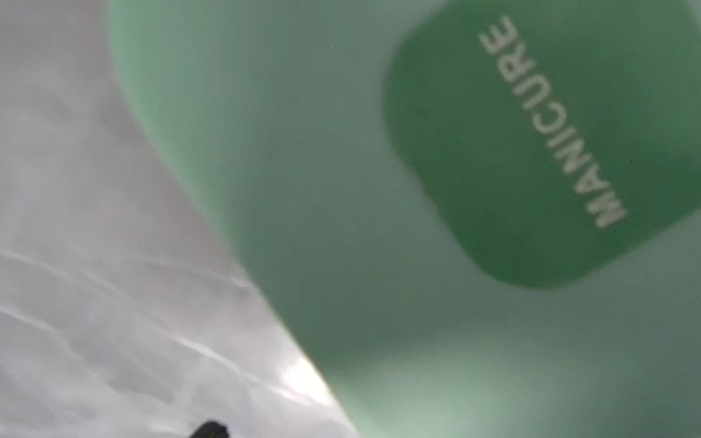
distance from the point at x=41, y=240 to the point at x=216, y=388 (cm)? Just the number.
5.5
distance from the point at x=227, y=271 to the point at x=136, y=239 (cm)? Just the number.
2.3
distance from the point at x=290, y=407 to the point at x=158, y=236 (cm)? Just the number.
5.1
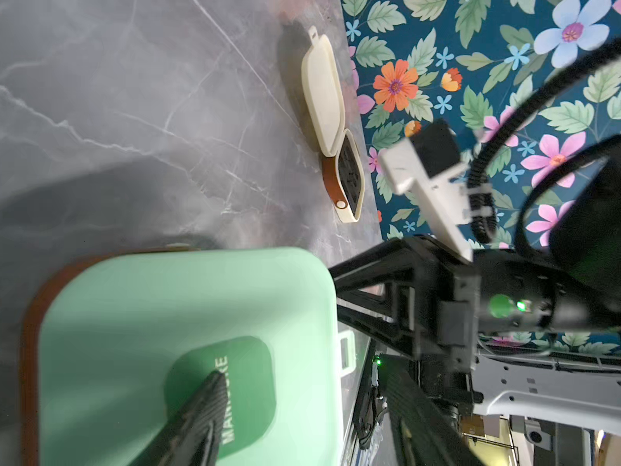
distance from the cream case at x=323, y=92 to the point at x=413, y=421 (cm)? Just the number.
30.7
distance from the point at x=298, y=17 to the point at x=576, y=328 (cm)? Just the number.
37.7
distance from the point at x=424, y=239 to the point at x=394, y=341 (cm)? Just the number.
6.8
